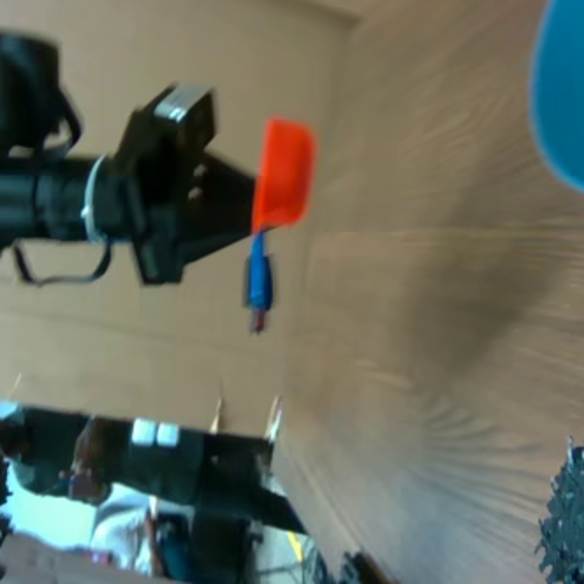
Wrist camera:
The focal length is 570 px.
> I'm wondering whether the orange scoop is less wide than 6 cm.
yes
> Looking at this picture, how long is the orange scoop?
roughly 5.9 cm
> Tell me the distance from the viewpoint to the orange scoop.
roughly 31.8 cm
